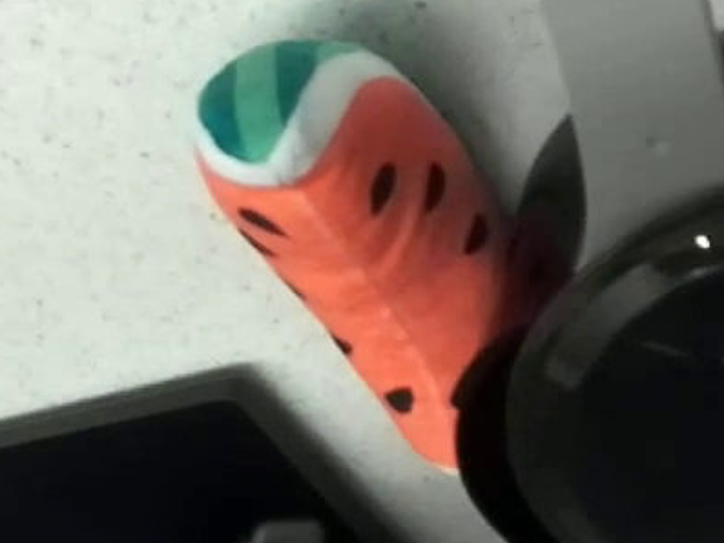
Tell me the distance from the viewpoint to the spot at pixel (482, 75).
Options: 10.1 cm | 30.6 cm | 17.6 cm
30.6 cm
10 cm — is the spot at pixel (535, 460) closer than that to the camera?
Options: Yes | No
No
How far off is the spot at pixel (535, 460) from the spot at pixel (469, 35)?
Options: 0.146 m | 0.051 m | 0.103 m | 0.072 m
0.103 m
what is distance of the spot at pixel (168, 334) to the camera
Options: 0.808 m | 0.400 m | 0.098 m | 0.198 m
0.400 m
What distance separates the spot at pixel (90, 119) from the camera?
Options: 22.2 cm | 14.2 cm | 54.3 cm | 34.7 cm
34.7 cm
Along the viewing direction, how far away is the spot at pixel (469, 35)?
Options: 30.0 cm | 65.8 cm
30.0 cm
